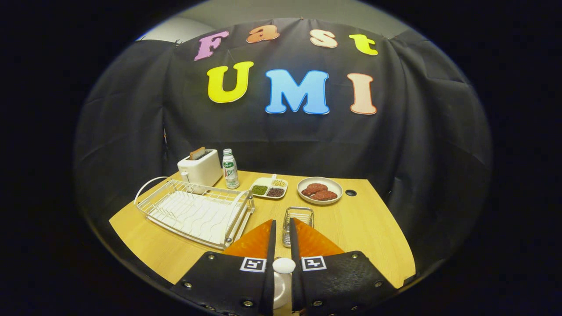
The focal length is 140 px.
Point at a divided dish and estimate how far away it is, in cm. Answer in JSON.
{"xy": [263, 181], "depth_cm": 68.8}
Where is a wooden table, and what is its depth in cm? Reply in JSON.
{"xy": [360, 228], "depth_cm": 38.4}
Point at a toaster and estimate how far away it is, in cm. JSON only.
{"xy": [201, 169], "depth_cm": 52.9}
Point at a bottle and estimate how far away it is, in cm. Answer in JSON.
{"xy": [229, 169], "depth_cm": 58.2}
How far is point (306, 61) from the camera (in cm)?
60.1
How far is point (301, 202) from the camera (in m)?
0.543
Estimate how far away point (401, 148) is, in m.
0.674
